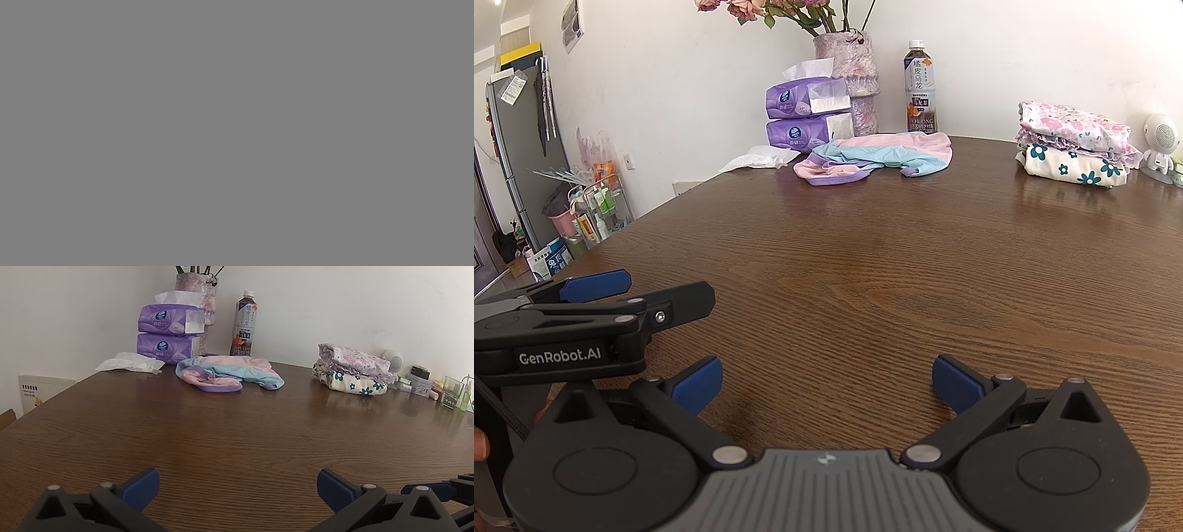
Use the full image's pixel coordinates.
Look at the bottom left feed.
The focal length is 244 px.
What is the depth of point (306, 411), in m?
0.387
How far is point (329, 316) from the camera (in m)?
0.719
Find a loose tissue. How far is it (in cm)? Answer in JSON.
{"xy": [129, 365], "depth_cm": 48.0}
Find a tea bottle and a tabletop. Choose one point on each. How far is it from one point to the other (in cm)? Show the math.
Tea bottle: pixel (244, 324), depth ≈ 67.4 cm
Tabletop: pixel (239, 438), depth ≈ 27.8 cm
Gap across the image ≈ 28.7 cm
Depth gap = 67.4 − 27.8 = 39.6 cm
Total distance = √(gap across the image² + depth gap²) = √(28.7² + 39.6²) = 48.9 cm
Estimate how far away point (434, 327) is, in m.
0.697
